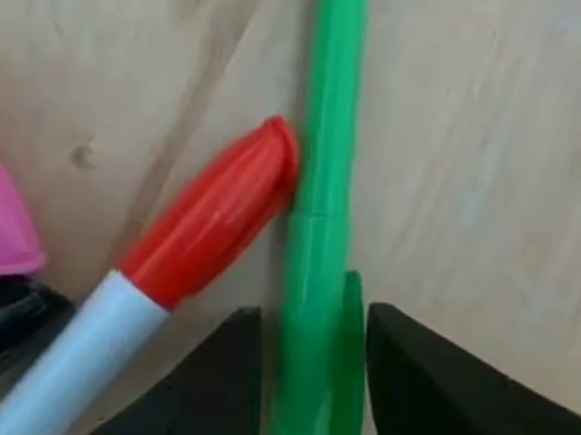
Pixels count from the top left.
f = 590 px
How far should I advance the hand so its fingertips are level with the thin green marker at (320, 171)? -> 5 millimeters.
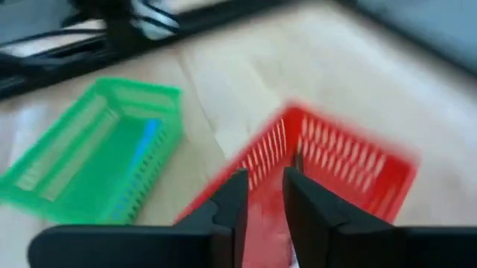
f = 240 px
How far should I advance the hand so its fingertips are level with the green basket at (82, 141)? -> 139 millimeters.
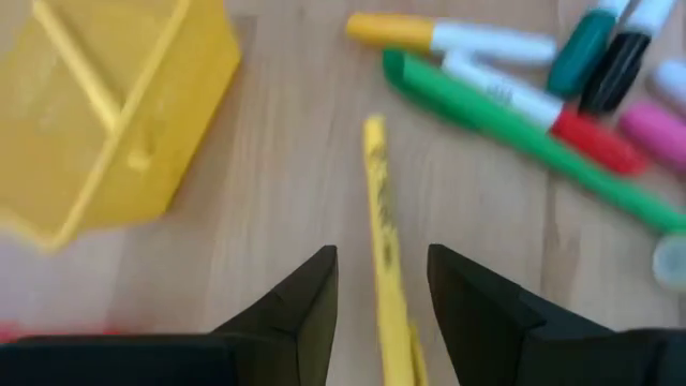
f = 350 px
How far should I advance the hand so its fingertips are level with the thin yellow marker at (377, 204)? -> 38 millimeters.
